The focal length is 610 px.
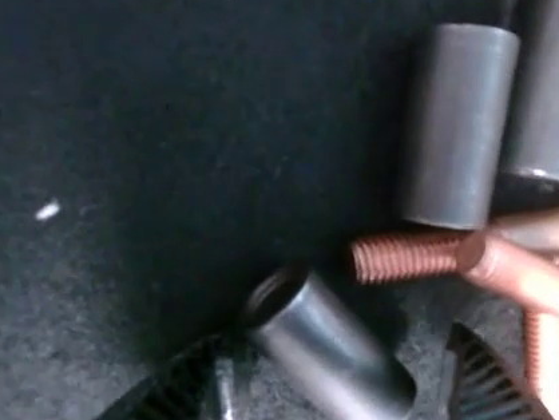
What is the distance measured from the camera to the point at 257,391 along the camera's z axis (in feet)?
0.466

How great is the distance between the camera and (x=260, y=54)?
0.128 metres

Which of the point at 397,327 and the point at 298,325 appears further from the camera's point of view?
the point at 397,327

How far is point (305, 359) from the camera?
0.398ft

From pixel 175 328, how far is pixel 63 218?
1.34 inches

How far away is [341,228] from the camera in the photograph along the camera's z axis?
139mm

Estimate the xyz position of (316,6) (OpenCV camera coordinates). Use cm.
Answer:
(0.8, -4.2, 12.8)

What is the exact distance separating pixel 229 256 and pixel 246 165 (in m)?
0.021

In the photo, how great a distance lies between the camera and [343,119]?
135 millimetres

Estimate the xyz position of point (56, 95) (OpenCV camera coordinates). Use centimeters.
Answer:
(-4.4, -2.2, 12.1)

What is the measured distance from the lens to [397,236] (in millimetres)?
137

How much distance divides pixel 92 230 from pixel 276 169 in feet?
0.134

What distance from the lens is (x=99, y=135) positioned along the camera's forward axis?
0.124m

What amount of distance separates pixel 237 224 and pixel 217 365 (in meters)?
0.031

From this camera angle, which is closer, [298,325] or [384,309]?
[298,325]

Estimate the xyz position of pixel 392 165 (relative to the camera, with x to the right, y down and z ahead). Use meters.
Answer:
(0.026, -0.010, 0.139)

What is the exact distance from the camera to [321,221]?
5.42 inches

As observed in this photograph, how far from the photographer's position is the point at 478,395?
104 millimetres

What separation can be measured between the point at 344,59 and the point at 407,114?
18 mm

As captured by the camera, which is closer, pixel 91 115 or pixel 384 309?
pixel 91 115
